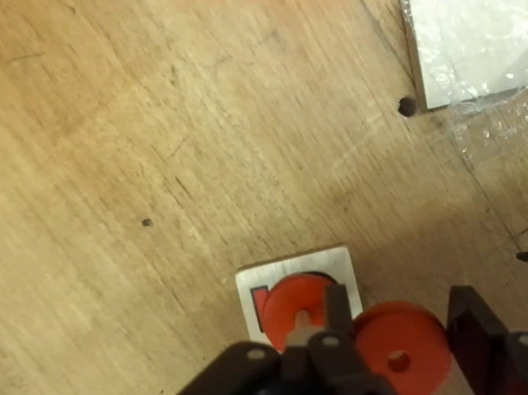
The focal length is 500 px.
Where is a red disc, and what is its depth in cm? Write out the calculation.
Pixel: (400, 330)
Endpoints: (369, 309), (441, 382)
Size in pixels = √((441 − 369)² + (382 − 309)²) = 103 px
True size ≈ 3.3 cm
Distance = focal length × true size / size in pixels = 500 × 3.3 / 103 = 16.0 cm
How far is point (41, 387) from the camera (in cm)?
24.4
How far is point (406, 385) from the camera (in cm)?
16.1
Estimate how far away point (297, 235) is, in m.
0.238
